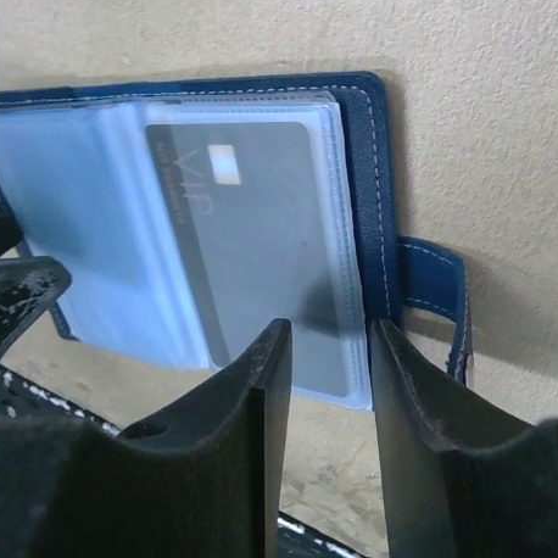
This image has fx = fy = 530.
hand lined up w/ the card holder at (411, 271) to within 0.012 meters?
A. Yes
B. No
B.

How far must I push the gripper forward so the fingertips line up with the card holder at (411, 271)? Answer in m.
0.008 meters

